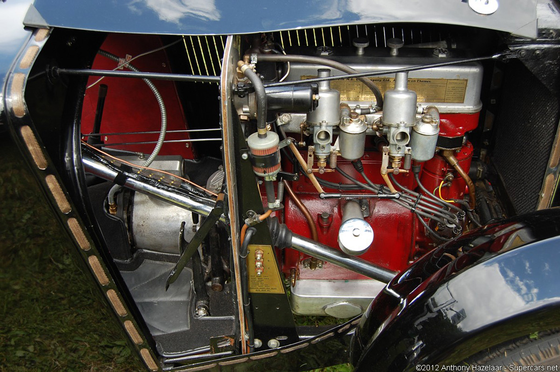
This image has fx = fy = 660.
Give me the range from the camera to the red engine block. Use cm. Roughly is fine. 178 centimetres
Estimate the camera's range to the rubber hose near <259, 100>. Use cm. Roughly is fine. 132 centimetres
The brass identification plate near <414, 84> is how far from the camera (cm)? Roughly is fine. 158 centimetres
